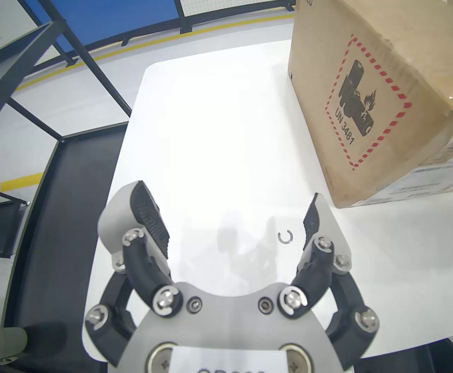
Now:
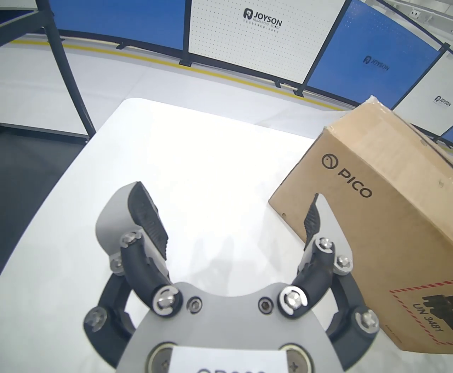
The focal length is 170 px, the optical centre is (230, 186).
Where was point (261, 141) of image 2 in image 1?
[276, 54]
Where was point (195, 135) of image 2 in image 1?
[209, 72]
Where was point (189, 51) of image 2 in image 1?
[185, 14]
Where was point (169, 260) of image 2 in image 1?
[215, 168]
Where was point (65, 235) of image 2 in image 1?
[136, 171]
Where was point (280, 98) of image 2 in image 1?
hidden
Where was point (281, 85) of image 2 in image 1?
[294, 9]
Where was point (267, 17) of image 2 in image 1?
out of view
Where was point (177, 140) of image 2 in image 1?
[195, 82]
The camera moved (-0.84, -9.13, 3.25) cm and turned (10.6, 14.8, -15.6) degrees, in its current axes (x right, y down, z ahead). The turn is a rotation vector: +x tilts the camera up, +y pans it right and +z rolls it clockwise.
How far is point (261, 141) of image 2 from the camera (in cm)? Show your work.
In image 1: (276, 54)
Lens distortion: too large to triangulate
Depth ≈ 40.5 cm
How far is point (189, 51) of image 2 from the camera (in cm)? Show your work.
In image 1: (185, 14)
Lens distortion: too large to triangulate
Depth ≈ 186.0 cm
